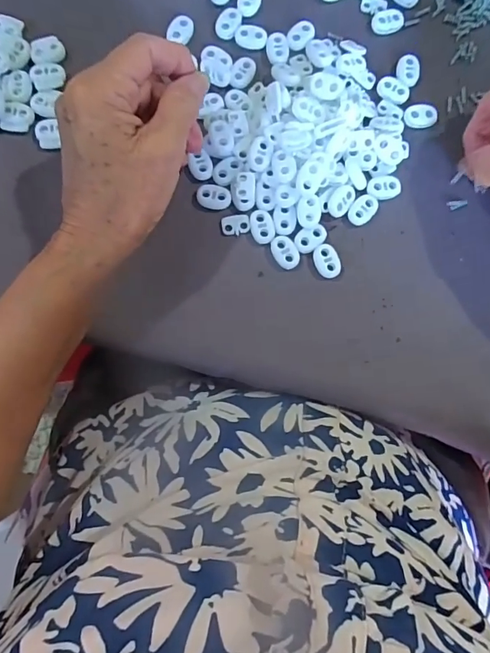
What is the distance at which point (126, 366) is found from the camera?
1.104 ft

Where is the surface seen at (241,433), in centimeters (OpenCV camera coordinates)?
(-0.2, 6.4, 26.1)

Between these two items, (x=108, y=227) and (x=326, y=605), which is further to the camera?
(x=108, y=227)

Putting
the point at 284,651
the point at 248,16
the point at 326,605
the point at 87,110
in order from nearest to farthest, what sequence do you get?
the point at 284,651, the point at 326,605, the point at 87,110, the point at 248,16

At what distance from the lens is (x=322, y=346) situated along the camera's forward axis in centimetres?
28.0

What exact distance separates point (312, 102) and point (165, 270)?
143mm

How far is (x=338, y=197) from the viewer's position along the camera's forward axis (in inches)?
11.24

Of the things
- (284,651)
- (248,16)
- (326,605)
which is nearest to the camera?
(284,651)

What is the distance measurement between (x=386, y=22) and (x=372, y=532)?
332mm

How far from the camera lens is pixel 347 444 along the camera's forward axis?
0.27 metres

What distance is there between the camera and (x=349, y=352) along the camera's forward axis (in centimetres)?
28.0

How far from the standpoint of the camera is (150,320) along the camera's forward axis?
27.5cm

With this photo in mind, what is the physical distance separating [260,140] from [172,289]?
0.364ft

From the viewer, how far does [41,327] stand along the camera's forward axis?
0.771 feet

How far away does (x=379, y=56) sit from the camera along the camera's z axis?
0.31 meters

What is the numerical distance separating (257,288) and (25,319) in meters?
0.14

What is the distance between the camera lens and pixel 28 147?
0.29 m

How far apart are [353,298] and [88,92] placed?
0.623 feet

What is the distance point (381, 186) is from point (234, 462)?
0.655ft

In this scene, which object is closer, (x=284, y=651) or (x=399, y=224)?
(x=284, y=651)

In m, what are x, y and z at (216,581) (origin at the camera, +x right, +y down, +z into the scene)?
(-0.011, 0.102, 0.175)

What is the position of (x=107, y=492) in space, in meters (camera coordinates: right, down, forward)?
(-0.080, 0.097, 0.257)

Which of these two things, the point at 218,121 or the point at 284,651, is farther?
the point at 218,121
